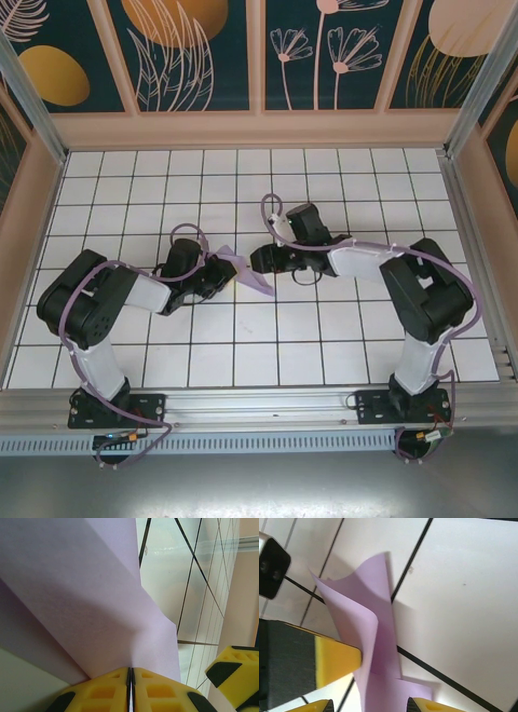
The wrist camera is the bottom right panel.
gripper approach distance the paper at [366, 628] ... 81 millimeters
